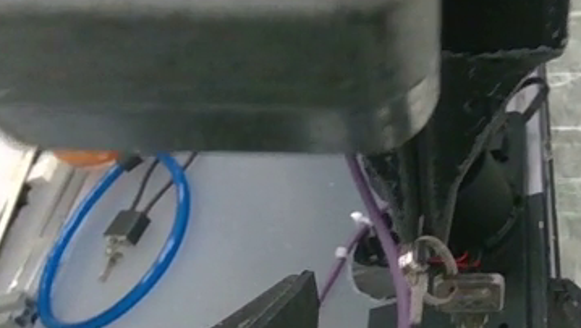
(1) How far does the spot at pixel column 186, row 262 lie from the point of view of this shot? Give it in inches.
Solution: 25.6 in
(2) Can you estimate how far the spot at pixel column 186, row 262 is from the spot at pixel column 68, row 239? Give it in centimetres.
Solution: 19.4 cm
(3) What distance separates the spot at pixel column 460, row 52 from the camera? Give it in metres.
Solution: 0.105 m
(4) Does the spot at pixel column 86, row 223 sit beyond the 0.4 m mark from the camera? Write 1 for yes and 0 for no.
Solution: 1
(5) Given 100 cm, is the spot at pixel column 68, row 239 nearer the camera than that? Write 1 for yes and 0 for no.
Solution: 1
